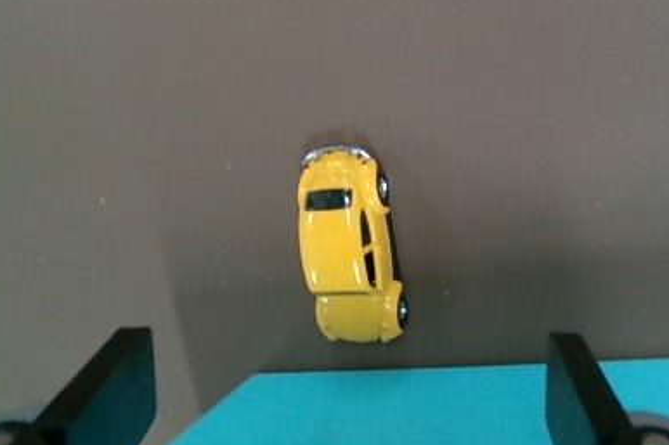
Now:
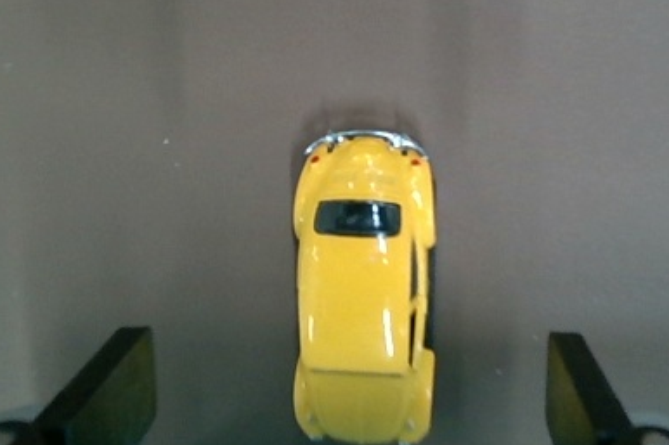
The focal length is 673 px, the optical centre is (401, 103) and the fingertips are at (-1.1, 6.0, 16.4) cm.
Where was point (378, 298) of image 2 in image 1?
[339, 244]
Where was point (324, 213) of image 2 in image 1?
[311, 199]
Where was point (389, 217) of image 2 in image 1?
[344, 197]
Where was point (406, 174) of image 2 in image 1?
[358, 170]
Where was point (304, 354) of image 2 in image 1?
[311, 288]
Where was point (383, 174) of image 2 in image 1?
[343, 171]
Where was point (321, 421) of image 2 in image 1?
[333, 329]
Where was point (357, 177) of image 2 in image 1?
[327, 175]
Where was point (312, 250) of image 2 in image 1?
[307, 222]
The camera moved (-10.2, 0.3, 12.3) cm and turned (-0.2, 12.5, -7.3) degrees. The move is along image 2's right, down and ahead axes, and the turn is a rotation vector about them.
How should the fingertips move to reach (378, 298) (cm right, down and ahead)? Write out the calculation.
In image 1: (339, 244)
Lens distortion: small
Corrected for the turn = (339, 244) rotated by (0.2, -12.5, 7.3) degrees = (167, 229)
Parallax in x = 167 − 378 = -211 px
Pixels from centre = 167 − 401 = -234 px
Depth = (focal length × move right − pixels from centre × move ahead) / parallax = (673 × (-10.2) − (-234) × 12.3) / (-211) = (-6864.6 − (-2878.2)) / (-211) = -3986.4 / (-211) = 18.9 cm
Right of the camera = (x − centre x) × depth / focal length = (378 − 401) × 18.9 / 673 = -0.6 cm
Down from the camera = (y − centre y) × depth / focal length = (298 − 103) × 18.9 / 673 = 5.5 cm
Offset = (right, down, depth) − fingertips = (-0.6, 5.5, 18.9) − (-1.1, 6.0, 16.4) = (0.5, -0.5, 2.5) cm
Between the fingers? no
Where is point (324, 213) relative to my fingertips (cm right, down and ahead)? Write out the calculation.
In image 1: (311, 199)
Lens distortion: small
Corrected for the turn = (311, 199) rotated by (0.2, -12.5, 7.3) degrees = (143, 179)
Parallax in x = 143 − 324 = -181 px
Pixels from centre = 143 − 401 = -258 px
Depth = (focal length × move right − pixels from centre × move ahead) / parallax = (673 × (-10.2) − (-258) × 12.3) / (-181) = (-6864.6 − (-3173.4)) / (-181) = -3691.2 / (-181) = 20.4 cm
Right of the camera = (x − centre x) × depth / focal length = (324 − 401) × 20.4 / 673 = -2.3 cm
Down from the camera = (y − centre y) × depth / focal length = (213 − 103) × 20.4 / 673 = 3.3 cm
Offset = (right, down, depth) − fingertips = (-2.3, 3.3, 20.4) − (-1.1, 6.0, 16.4) = (-1.2, -2.7, 4.0) cm
Between the fingers? no
